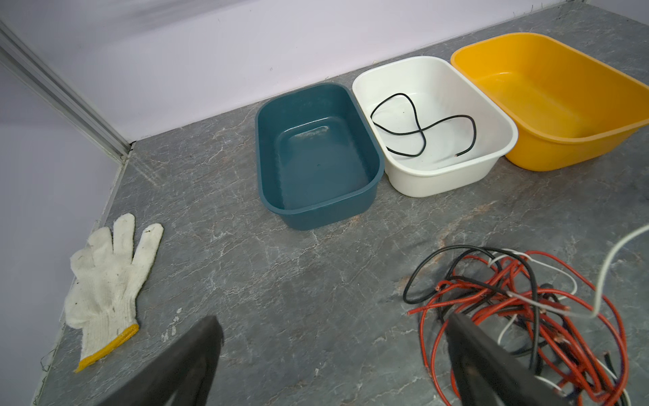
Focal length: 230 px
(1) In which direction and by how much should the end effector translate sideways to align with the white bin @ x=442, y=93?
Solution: I'd say 20.3 centimetres to the right.
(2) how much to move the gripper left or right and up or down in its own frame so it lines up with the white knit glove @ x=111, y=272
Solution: The gripper should go 31.4 centimetres to the left and 15.0 centimetres down.
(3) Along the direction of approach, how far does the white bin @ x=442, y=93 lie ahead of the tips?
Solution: 36.6 centimetres.
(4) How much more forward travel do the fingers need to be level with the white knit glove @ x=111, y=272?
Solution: 19.6 centimetres.
